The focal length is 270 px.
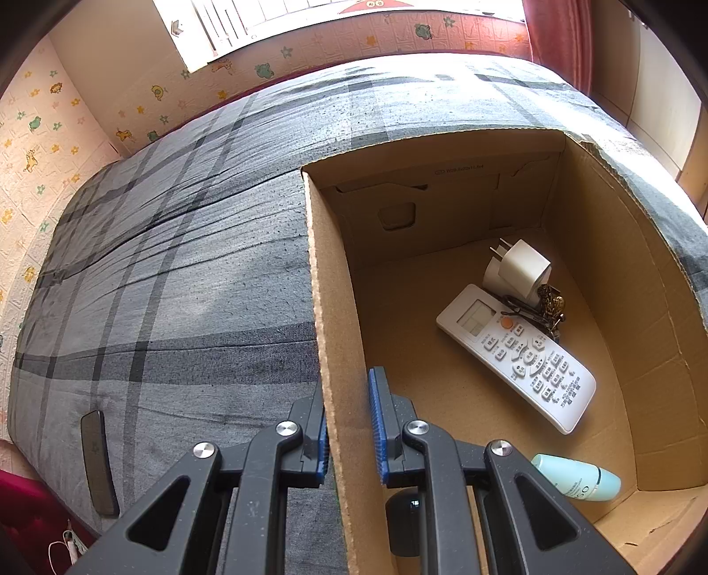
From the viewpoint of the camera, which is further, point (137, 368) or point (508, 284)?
point (137, 368)

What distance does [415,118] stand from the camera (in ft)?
1.189

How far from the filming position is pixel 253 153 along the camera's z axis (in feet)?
1.400

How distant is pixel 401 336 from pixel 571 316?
6.06 inches

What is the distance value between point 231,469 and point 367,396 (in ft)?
0.239

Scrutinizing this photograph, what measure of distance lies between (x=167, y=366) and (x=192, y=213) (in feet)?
0.880

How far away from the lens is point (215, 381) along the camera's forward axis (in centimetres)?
22.4

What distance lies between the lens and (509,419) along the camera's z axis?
15.7 cm

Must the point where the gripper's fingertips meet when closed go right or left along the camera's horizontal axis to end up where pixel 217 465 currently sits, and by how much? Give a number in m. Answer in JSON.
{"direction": "left", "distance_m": 0.038}

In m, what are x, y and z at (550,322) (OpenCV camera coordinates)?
(0.147, 0.012, 0.160)

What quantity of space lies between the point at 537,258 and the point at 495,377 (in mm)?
91

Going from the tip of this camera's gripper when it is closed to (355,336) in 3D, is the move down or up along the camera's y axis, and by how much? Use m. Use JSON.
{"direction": "up", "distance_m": 0.019}

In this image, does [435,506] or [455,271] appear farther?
[455,271]

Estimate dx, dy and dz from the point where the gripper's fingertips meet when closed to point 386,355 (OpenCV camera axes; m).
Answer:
(0.029, 0.003, 0.072)

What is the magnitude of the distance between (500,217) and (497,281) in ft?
0.237

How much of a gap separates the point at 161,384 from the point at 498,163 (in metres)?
0.380

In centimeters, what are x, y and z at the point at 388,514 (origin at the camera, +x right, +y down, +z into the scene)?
(2.3, 12.1, 12.3)

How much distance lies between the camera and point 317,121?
1.389ft

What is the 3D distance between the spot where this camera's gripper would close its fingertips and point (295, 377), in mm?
94

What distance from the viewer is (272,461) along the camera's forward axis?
64 millimetres

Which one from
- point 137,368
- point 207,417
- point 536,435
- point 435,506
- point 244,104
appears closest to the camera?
point 435,506

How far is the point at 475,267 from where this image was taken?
221 mm

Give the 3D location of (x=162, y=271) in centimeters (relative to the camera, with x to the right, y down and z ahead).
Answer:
(-27.0, -5.0, 32.6)

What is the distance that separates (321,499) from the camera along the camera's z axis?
157 mm

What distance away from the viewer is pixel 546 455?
0.413ft

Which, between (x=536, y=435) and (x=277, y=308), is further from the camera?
(x=277, y=308)

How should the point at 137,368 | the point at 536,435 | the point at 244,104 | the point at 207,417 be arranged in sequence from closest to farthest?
the point at 536,435, the point at 207,417, the point at 137,368, the point at 244,104
